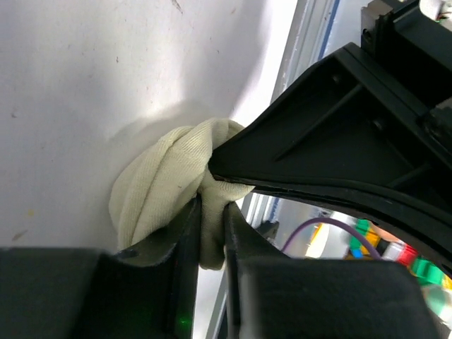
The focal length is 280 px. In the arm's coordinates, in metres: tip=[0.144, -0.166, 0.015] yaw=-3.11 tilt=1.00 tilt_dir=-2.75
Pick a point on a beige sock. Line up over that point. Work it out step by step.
Beige sock: pixel (159, 185)
Going straight down, the gripper lands at: (192, 194)
Offset right in the image ≈ -0.034 m
Offset up in the image ≈ 0.032 m
Image right, in the arm's axes = (cos(yaw), sin(yaw)) = (cos(-3.11), sin(-3.11)) = (-1.000, -0.032)
Image up, in the arm's axes = (-sin(yaw), cos(yaw)) = (0.032, -1.000)
Move = offset right · image right + offset up · image up = -0.034 · (-1.000, -0.032) + 0.032 · (0.032, -1.000) = (0.035, -0.031) m
Target = tip + move = (0.144, -0.166) + (0.035, -0.031) = (0.179, -0.197) m
Distance to move = √(0.035² + (-0.031)²) = 0.047 m
Lined up to begin with (within 0.02 m)? 0.047 ≥ 0.02, so no
